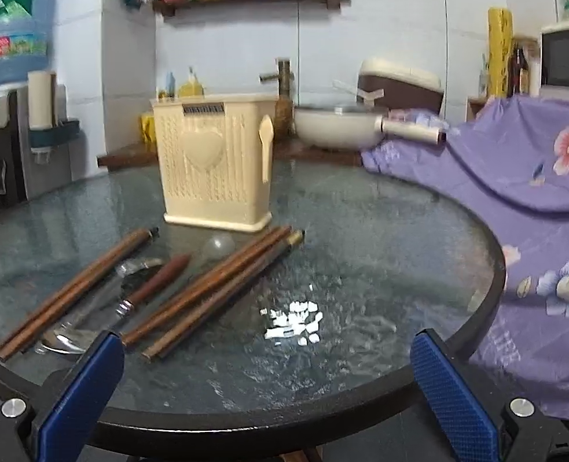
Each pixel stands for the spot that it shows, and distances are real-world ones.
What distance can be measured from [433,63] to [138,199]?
4.035 ft

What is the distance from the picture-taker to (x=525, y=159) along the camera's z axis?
750 millimetres

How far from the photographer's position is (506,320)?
0.570 meters

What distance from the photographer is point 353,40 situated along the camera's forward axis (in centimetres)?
121.7

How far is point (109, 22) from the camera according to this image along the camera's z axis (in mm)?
928

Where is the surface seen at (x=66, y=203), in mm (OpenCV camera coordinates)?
(-376, -47, 534)

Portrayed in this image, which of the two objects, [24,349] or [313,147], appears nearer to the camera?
[24,349]

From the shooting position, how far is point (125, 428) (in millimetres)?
156

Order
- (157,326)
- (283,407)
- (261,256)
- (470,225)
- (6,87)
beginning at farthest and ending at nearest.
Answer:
(6,87) → (470,225) → (261,256) → (157,326) → (283,407)

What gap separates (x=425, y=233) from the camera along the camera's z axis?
1.405 feet

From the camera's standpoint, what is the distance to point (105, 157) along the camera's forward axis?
3.249 feet

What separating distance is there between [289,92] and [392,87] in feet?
1.296

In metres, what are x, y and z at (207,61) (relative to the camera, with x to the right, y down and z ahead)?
(-0.302, -0.684, 1.292)

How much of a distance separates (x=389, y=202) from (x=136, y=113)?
105.3cm

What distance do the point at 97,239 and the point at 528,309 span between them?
718 millimetres

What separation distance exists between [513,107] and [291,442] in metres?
1.113

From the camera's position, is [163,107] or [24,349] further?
[163,107]

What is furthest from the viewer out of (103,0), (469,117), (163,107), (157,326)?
(469,117)

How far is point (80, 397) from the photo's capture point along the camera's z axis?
0.074 meters

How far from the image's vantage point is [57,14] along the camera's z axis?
871 millimetres

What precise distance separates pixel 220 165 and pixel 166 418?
0.295 meters

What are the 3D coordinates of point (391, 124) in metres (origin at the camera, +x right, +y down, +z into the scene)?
(0.287, -0.282, 0.890)
